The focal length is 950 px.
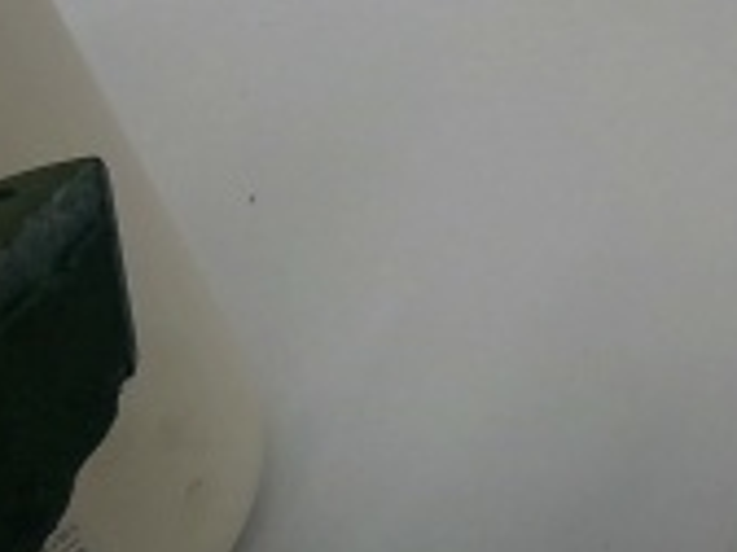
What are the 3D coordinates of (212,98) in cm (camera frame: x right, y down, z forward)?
(-4.0, -4.7, 25.2)

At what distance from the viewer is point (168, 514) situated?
134 mm

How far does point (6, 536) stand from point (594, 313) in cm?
11.1

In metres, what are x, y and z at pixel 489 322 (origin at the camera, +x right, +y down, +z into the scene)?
(0.022, 0.008, 0.171)

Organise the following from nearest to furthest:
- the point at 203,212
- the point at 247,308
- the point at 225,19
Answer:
the point at 247,308, the point at 203,212, the point at 225,19

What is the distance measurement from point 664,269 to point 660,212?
1.5 cm

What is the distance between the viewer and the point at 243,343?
18.4 cm

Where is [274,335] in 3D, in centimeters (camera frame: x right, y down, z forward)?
(-1.7, 1.1, 18.4)

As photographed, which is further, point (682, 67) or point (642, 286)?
point (682, 67)

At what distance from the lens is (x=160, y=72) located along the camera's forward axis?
0.883ft

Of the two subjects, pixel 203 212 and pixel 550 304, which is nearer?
pixel 550 304

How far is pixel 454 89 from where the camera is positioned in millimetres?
224

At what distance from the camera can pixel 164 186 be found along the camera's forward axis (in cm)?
22.9

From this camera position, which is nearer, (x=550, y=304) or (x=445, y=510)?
(x=445, y=510)

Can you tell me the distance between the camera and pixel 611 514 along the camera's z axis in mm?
137

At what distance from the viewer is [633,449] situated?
143mm

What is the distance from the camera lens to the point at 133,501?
4.73 inches

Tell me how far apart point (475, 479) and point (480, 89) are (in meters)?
0.106

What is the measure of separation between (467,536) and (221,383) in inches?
1.69

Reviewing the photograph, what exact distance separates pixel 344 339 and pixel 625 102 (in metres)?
0.082

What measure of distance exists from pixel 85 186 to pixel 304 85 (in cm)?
15.8

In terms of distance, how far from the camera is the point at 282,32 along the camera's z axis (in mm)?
267

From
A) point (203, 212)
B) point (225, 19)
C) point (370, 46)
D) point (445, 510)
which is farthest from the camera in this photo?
point (225, 19)
